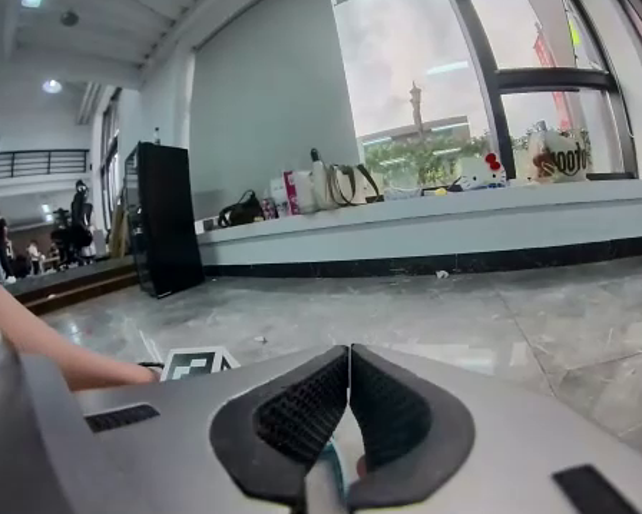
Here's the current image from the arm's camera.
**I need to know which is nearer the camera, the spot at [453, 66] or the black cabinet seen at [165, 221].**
the spot at [453, 66]

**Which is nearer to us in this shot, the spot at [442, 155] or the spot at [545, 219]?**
the spot at [545, 219]

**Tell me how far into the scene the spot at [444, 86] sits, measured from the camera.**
around 94.3 centimetres

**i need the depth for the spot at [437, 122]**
around 103.5 centimetres

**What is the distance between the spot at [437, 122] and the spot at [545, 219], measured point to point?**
around 81.9 centimetres

